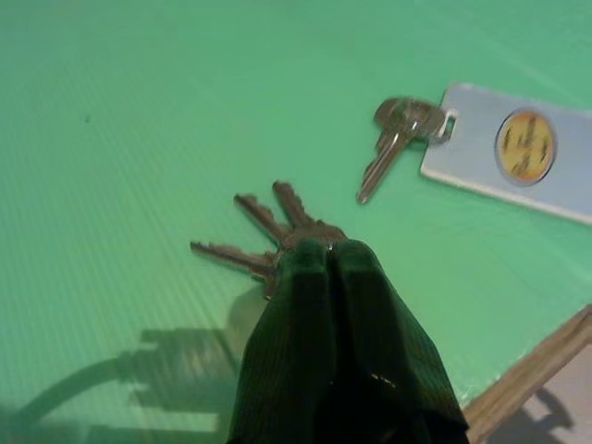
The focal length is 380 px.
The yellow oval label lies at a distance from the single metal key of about 0.051 m.
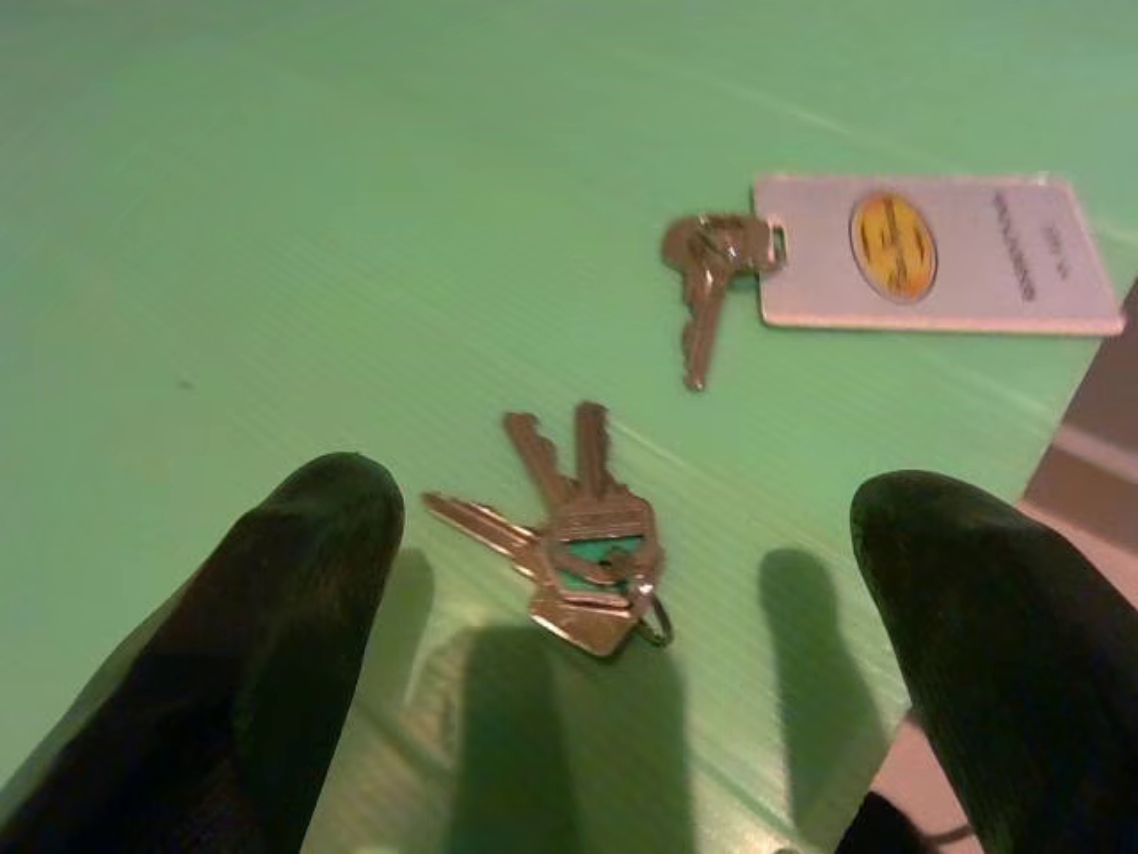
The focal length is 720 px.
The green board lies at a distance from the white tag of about 0.195 m.
